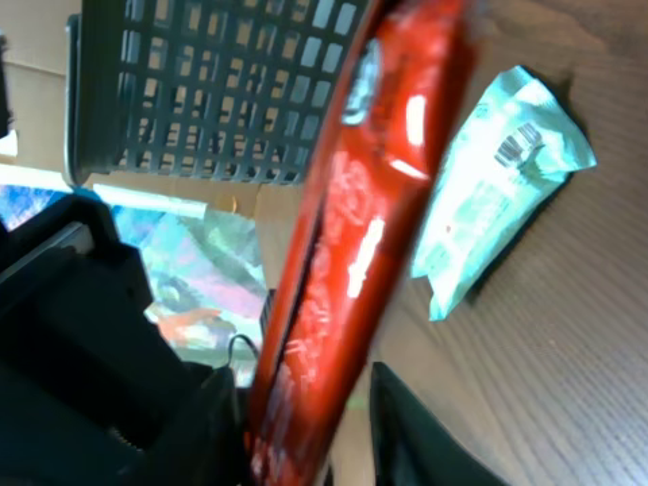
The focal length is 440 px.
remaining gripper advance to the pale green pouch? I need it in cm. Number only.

14.1

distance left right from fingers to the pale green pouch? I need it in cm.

right 10.9

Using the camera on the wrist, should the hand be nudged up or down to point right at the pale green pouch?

up

